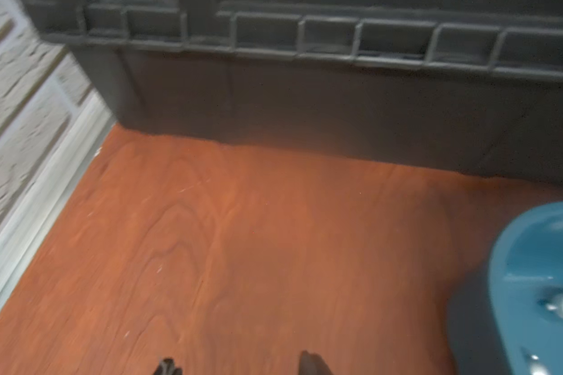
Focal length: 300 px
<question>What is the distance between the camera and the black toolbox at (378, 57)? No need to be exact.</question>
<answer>143 mm.</answer>
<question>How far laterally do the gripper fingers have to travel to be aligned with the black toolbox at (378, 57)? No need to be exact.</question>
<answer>Right 64 mm.</answer>
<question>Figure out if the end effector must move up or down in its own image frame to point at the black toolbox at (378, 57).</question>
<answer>Up.</answer>
